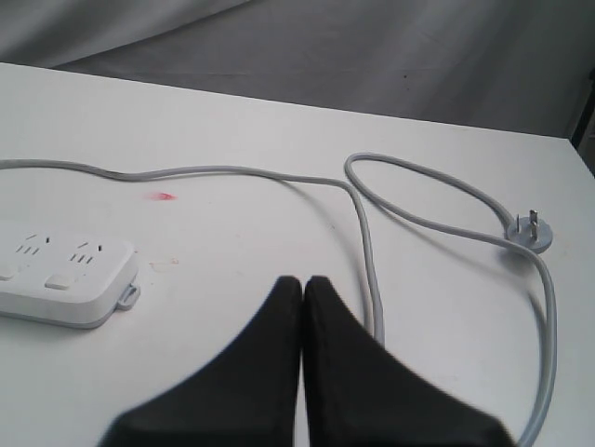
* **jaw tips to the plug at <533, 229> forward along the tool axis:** 28.3 cm.
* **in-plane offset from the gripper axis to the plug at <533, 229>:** Right 21.8 cm, then down 9.5 cm.
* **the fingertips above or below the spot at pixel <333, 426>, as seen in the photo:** Above.
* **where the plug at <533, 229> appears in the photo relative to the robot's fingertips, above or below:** Above.
